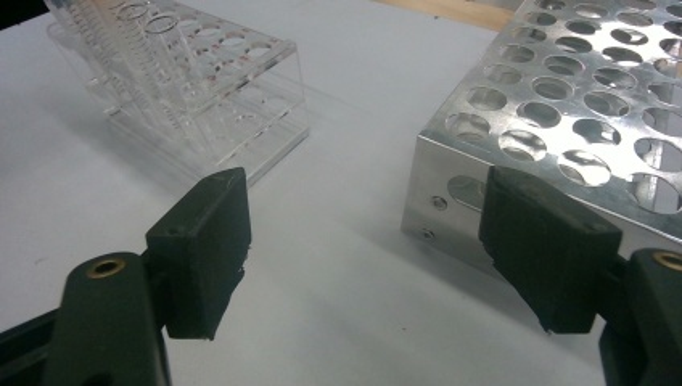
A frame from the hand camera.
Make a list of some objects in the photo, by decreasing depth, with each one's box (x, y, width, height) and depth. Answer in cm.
1. clear acrylic tube rack: [45, 0, 264, 183], 18.2 cm
2. clear test tube: [116, 3, 51, 93], 17.6 cm
3. metal test tube rack: [402, 0, 280, 272], 16.1 cm

